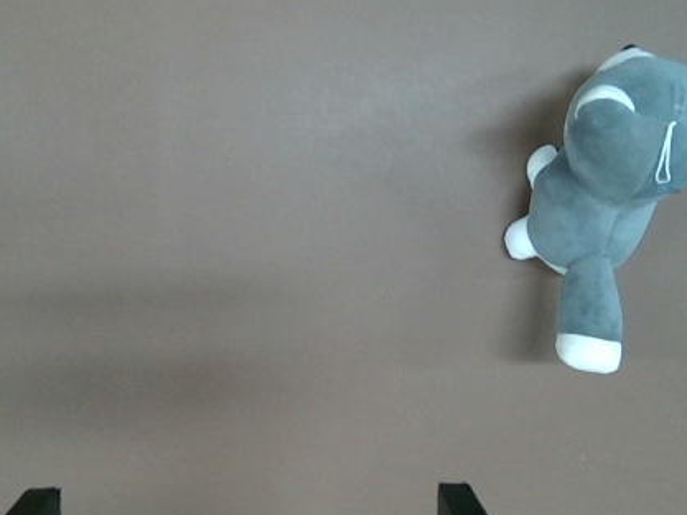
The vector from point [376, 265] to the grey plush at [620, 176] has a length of 233 mm.
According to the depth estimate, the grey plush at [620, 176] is 512 mm from the camera.
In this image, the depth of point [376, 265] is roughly 638 mm.
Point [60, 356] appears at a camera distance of 623 mm.
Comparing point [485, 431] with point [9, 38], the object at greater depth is point [485, 431].
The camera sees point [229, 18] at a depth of 596 mm.
